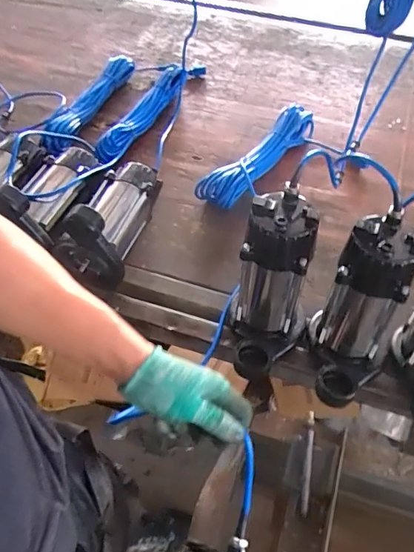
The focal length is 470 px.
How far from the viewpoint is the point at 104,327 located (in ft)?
1.52

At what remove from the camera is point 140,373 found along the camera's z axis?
0.46 metres

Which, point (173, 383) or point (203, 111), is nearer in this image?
point (173, 383)

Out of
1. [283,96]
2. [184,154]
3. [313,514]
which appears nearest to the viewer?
[313,514]

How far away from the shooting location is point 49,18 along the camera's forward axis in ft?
4.42

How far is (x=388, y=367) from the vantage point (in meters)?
0.69

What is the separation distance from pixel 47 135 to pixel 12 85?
305mm

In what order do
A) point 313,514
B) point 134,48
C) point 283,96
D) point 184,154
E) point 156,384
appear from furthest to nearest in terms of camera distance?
point 134,48 > point 283,96 > point 184,154 > point 313,514 > point 156,384

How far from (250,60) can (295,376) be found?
0.87m

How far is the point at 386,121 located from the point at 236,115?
1.122 ft

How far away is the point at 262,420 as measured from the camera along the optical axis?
2.091 feet

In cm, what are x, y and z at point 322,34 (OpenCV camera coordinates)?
(31.5, -65.8, 126.4)

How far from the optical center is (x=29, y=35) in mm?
1305

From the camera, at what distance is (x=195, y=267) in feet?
2.69

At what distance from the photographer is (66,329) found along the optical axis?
46.1 cm

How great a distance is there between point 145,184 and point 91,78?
0.50 metres

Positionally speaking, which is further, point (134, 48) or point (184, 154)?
point (134, 48)

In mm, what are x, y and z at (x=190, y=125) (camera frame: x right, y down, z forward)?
(-37, -339, 1048)

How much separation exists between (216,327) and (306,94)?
69.3cm

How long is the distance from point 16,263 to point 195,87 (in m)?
0.86

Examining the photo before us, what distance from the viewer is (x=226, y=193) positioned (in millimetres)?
878

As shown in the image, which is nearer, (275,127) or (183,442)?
(275,127)

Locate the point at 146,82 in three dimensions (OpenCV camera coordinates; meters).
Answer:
(-0.150, -0.476, 1.146)
